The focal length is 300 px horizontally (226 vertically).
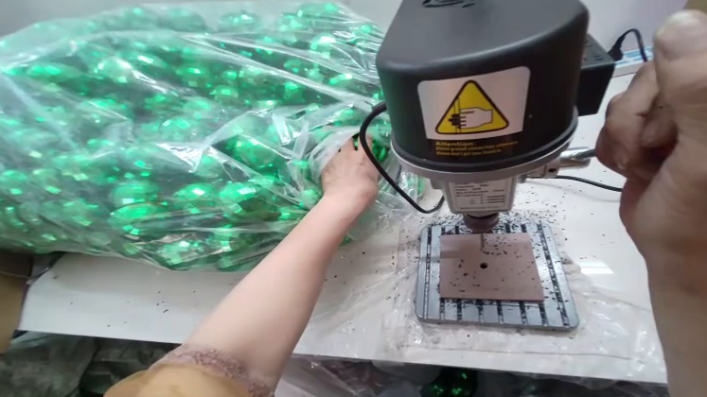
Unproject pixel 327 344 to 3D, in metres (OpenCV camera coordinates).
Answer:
(-0.033, 0.248, 0.363)

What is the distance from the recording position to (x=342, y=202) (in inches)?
13.13

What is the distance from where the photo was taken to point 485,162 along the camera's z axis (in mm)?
130

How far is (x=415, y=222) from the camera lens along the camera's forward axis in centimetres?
45.6

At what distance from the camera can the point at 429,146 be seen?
5.40 inches

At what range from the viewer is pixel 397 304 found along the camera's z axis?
1.220ft

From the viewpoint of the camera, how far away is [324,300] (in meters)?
0.413

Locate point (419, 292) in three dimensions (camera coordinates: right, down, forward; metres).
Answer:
(0.083, 0.157, 0.356)

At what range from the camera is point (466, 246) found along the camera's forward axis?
0.371 metres

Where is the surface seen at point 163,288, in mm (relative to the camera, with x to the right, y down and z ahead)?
(-347, 221, 560)

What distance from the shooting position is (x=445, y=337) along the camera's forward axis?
320 mm

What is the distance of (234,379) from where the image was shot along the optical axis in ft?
0.669

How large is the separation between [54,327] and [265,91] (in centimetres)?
66.7

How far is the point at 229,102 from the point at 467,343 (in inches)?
19.66
